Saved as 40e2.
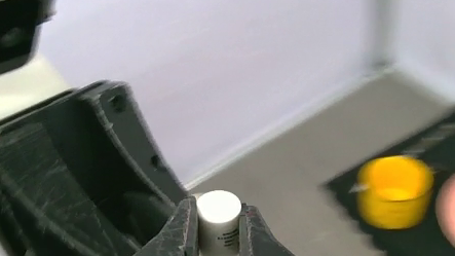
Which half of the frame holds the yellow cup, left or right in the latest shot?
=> right
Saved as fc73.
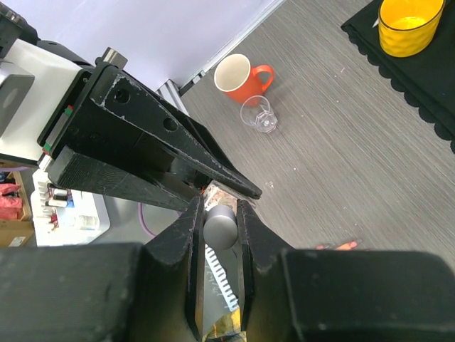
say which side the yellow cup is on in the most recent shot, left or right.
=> right
